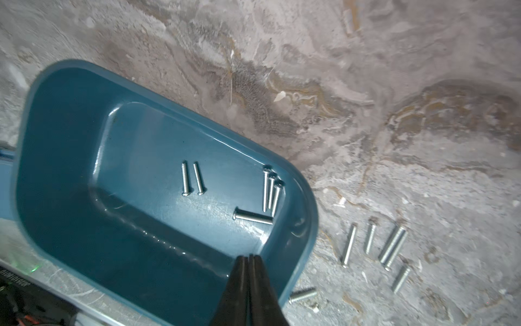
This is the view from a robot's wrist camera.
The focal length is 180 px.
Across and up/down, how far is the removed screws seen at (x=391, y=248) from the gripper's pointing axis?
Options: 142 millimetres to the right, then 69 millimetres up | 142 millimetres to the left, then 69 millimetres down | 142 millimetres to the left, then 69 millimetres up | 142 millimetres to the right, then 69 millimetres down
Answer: 142 millimetres to the right, then 69 millimetres down
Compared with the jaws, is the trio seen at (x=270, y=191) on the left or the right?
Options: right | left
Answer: right
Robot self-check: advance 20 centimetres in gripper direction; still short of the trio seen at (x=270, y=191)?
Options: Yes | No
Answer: No
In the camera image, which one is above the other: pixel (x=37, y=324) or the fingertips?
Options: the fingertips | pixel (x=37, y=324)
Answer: the fingertips
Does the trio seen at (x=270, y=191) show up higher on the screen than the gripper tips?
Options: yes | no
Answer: yes
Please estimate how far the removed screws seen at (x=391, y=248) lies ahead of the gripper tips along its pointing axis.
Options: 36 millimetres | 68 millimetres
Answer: 68 millimetres
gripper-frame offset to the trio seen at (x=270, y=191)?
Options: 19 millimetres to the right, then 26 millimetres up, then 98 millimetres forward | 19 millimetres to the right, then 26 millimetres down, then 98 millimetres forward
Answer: 19 millimetres to the right, then 26 millimetres down, then 98 millimetres forward
